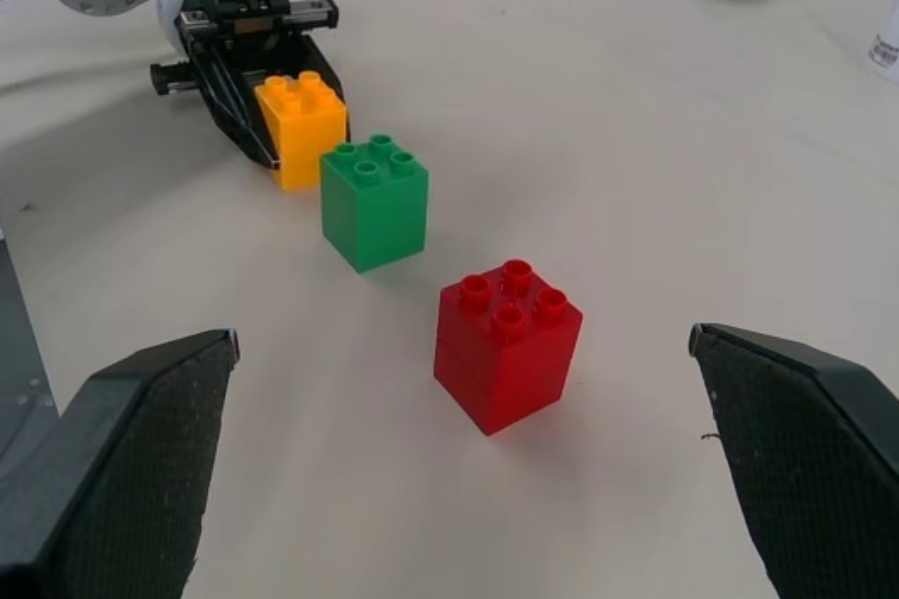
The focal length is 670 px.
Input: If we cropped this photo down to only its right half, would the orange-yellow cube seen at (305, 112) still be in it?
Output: no
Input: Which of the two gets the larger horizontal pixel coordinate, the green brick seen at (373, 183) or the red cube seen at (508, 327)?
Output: the red cube
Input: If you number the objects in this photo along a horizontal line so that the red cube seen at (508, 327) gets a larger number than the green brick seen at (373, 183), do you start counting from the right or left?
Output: left
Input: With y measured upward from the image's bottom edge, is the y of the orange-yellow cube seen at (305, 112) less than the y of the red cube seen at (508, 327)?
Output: no
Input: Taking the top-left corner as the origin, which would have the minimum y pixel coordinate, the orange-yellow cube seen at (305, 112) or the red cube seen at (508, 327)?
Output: the orange-yellow cube
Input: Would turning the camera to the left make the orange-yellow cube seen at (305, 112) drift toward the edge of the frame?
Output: no
